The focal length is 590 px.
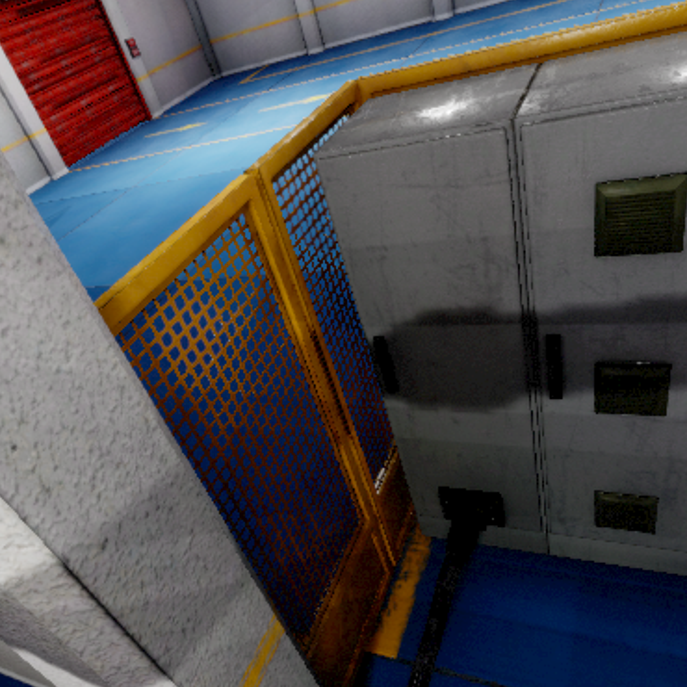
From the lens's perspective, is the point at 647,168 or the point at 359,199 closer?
the point at 647,168

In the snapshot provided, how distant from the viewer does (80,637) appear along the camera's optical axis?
4.25 feet

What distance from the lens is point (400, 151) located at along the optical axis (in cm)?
207

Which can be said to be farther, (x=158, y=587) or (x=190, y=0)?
(x=190, y=0)

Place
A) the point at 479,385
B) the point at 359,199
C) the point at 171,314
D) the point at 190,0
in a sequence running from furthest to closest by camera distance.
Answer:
the point at 190,0
the point at 171,314
the point at 479,385
the point at 359,199

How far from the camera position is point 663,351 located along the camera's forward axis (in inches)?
84.1

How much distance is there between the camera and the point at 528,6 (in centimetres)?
1561

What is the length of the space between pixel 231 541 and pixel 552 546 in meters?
1.95

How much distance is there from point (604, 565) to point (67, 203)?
41.8 feet

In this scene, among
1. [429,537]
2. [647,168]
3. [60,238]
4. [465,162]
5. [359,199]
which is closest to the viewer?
[647,168]

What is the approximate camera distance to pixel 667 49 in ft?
6.69

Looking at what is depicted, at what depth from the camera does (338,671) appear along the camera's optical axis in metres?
2.64

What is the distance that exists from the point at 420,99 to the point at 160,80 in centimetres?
1869

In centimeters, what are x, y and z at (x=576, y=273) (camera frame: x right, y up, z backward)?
(79, 22, -209)

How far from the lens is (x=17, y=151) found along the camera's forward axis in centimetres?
1441

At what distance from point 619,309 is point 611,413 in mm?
465

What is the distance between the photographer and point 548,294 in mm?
2171

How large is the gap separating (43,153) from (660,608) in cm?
1605

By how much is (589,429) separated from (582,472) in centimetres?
26

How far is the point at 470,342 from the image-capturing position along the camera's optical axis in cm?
241

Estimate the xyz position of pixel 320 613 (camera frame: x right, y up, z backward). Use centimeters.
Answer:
(-10, -120, -248)

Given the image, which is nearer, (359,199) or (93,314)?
(93,314)

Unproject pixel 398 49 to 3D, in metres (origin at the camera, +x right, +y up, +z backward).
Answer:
(1.33, 7.22, -16.01)
